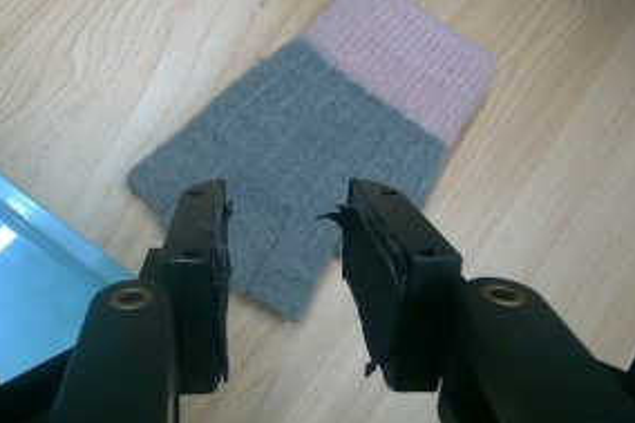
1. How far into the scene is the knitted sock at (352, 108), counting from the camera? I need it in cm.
about 21.5 centimetres
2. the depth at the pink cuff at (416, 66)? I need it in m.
about 0.220 metres
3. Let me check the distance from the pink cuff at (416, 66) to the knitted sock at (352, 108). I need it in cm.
about 3.7 centimetres
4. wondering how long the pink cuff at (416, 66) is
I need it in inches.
about 3.2 inches
